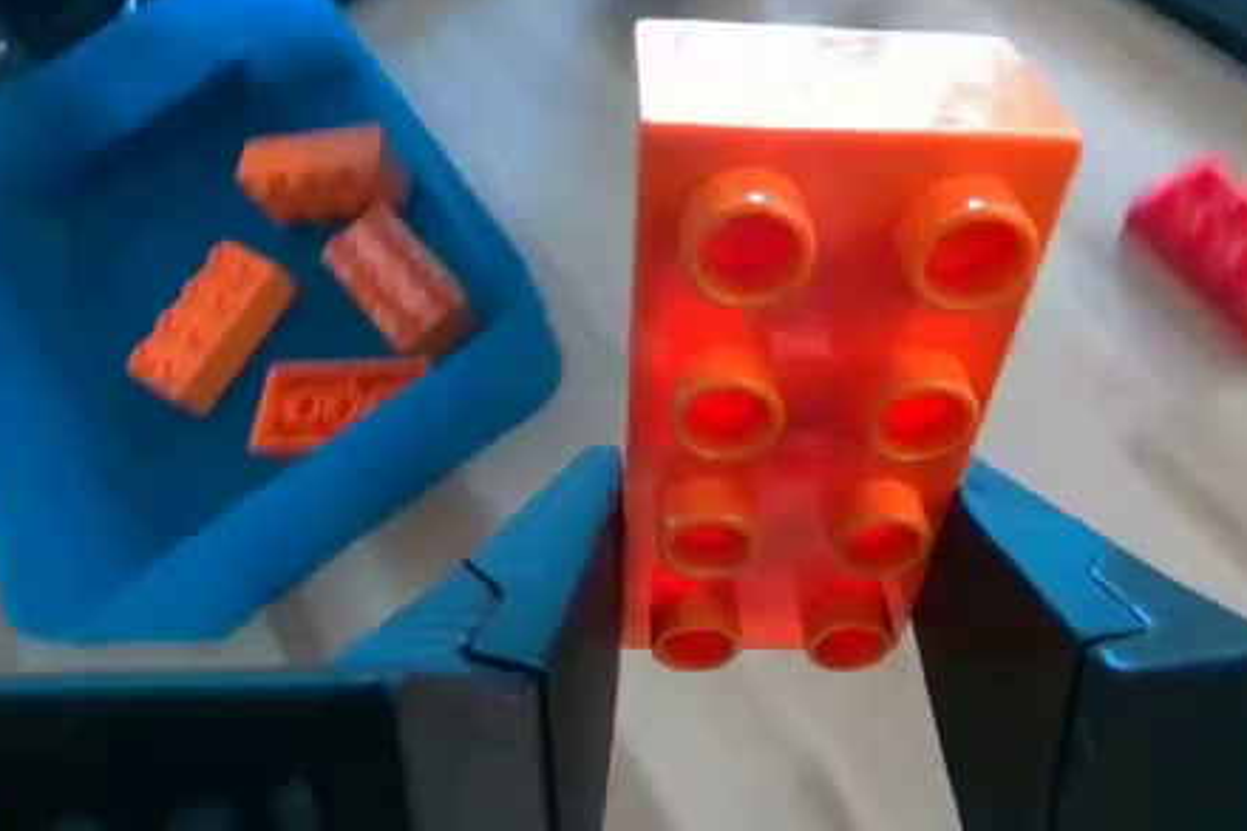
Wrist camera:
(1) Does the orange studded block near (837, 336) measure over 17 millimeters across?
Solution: Yep.
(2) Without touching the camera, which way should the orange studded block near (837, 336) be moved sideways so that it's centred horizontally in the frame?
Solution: Left.
